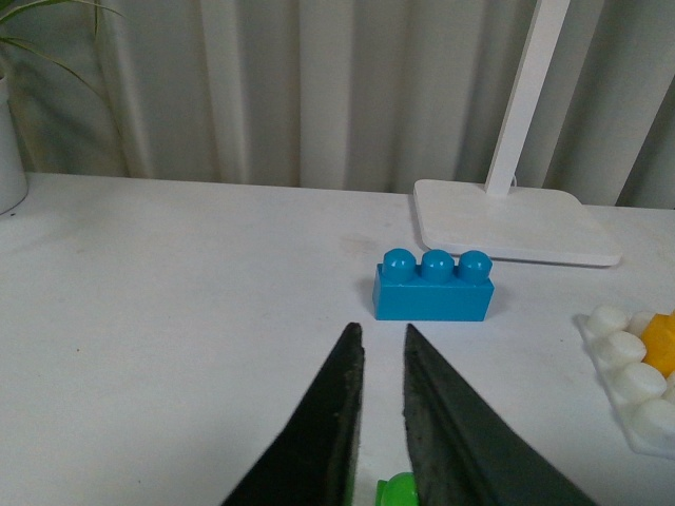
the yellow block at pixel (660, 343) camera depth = 315 millimeters.
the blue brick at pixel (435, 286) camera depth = 350 millimeters.
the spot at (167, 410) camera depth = 286 millimeters.
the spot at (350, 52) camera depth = 540 millimeters.
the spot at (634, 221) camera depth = 557 millimeters.
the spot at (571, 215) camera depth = 528 millimeters.
